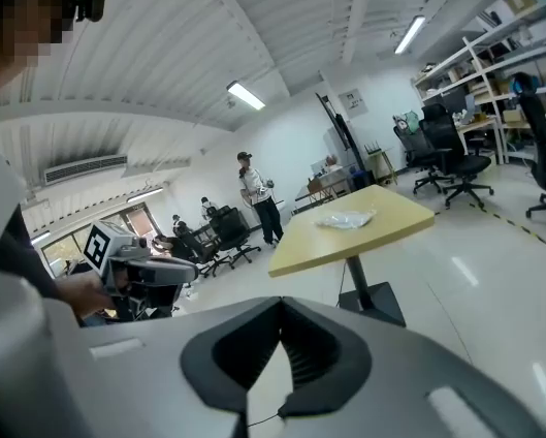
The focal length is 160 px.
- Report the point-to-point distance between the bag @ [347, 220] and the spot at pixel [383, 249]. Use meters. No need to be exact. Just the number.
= 1.1
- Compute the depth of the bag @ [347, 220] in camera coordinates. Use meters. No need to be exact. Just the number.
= 0.6
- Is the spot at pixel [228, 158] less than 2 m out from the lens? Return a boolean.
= False
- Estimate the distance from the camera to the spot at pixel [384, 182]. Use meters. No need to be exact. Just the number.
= 2.9
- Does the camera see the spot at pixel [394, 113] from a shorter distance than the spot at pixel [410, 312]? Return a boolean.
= False
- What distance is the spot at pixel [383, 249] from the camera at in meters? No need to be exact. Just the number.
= 1.3
